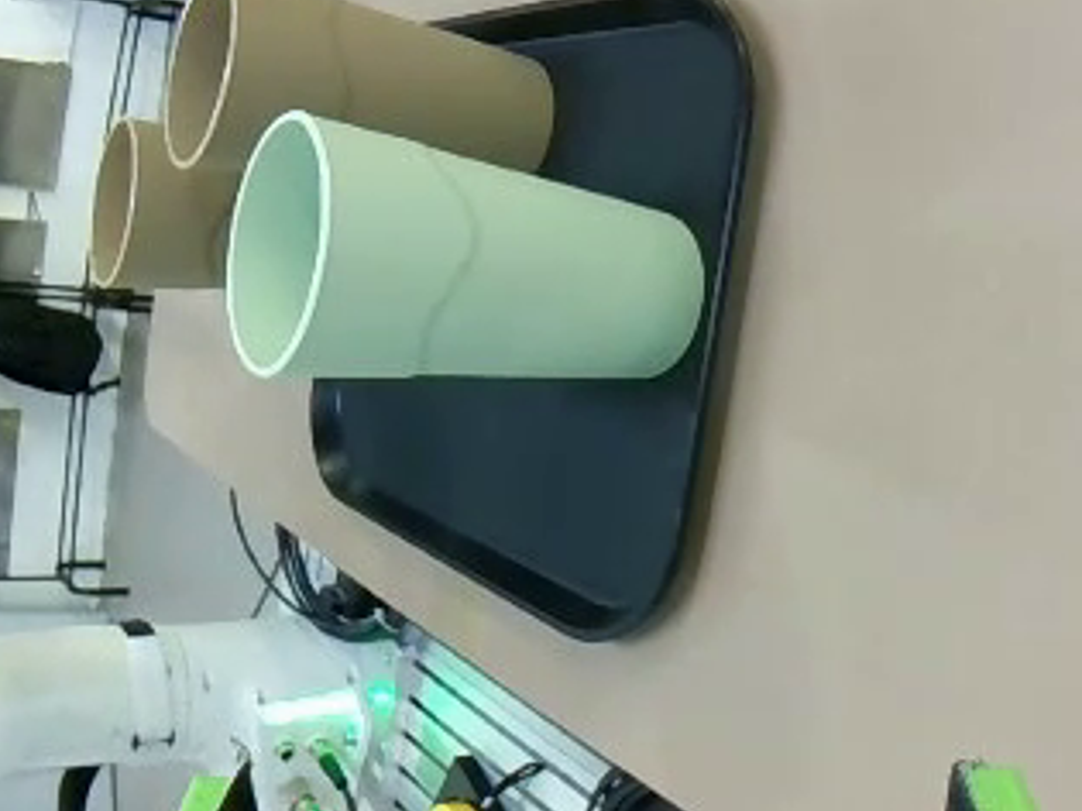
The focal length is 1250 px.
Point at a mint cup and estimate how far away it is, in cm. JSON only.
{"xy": [468, 293], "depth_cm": 39.8}
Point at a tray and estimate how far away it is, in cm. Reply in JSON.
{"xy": [602, 482], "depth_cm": 51.1}
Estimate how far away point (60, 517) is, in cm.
420.6
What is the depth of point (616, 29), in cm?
51.3
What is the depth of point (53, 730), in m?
0.86
